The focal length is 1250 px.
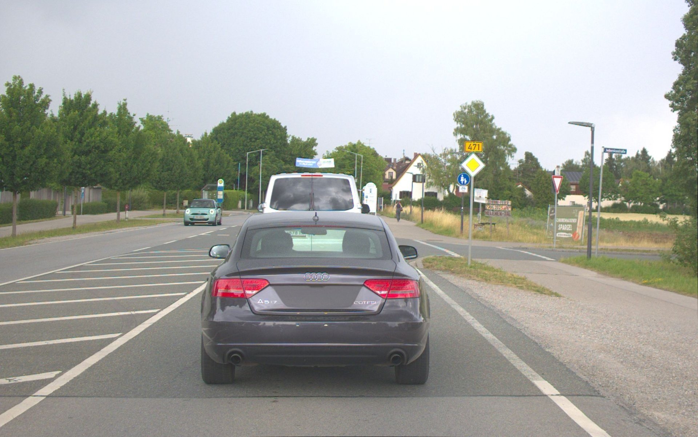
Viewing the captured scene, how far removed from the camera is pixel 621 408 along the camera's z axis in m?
9.10

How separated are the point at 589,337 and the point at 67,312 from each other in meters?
6.62

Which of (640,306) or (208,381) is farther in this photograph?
(640,306)

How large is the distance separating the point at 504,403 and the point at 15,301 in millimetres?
10193

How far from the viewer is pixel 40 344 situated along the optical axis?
12749mm

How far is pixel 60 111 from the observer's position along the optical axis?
5323cm

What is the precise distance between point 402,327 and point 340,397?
31.2 inches

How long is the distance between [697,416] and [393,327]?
2.40 meters

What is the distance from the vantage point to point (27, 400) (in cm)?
920

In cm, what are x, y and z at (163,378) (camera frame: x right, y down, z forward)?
(-153, 136, 1041)

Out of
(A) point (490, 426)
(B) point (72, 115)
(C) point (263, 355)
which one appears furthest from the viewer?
(B) point (72, 115)

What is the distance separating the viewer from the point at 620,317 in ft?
59.5

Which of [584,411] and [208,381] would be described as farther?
[208,381]

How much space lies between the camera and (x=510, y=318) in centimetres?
1582

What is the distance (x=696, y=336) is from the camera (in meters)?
15.9

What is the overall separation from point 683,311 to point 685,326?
2950 mm

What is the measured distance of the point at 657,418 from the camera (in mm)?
9148

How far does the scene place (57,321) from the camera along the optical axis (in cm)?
1507

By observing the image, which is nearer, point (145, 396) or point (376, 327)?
point (376, 327)

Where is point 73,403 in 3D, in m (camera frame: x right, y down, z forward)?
(-1.98, 1.36, 9.06)

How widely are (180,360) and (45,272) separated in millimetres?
13879

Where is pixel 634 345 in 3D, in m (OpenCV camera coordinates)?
(3.20, 1.45, 13.83)

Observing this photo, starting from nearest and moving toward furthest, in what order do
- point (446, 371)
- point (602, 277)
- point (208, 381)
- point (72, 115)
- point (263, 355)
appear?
point (263, 355)
point (208, 381)
point (446, 371)
point (602, 277)
point (72, 115)
